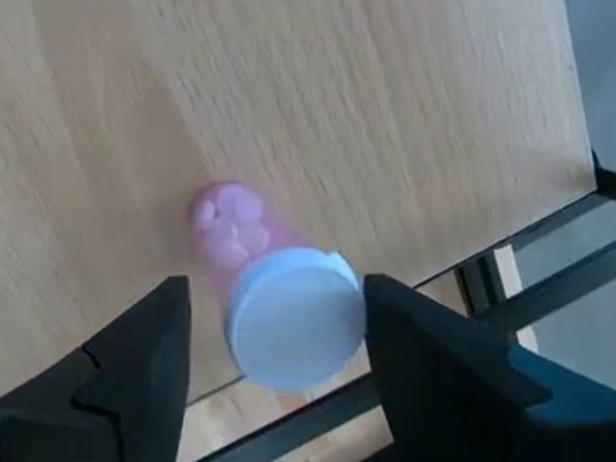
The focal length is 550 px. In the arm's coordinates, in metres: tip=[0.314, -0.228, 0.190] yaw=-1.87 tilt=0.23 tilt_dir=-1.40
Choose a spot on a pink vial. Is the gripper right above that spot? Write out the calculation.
Pink vial: pixel (257, 279)
Spot straight below the gripper: (288, 297)
Offset right in the image ≈ -0.009 m
Offset up in the image ≈ 0.009 m
Image right, in the arm's axes = (cos(yaw), sin(yaw)) = (cos(-1.87), sin(-1.87)) = (-0.295, -0.956)
Image up, in the arm's axes = (-sin(yaw), cos(yaw)) = (0.956, -0.295)
Move = offset right · image right + offset up · image up = -0.009 · (-0.295, -0.956) + 0.009 · (0.956, -0.295) = (0.011, 0.006) m
Target = tip + move = (0.314, -0.228) + (0.011, 0.006) = (0.325, -0.222) m
Length of the move = √(0.011² + 0.006²) = 0.013 m
Lined up (within 0.02 m)? 0.013 < 0.02, so yes
